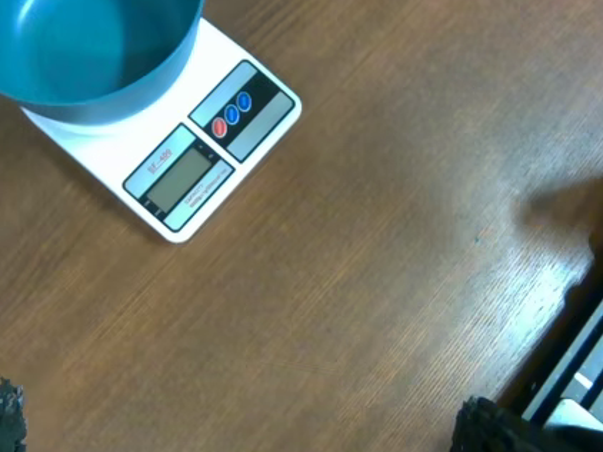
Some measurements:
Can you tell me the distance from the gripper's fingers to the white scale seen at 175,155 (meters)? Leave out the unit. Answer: 0.283
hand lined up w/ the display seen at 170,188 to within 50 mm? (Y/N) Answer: N
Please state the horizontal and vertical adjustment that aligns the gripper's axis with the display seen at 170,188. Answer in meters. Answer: 0.057 left / 0.037 down
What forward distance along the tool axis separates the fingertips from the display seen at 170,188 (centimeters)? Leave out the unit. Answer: 26.3
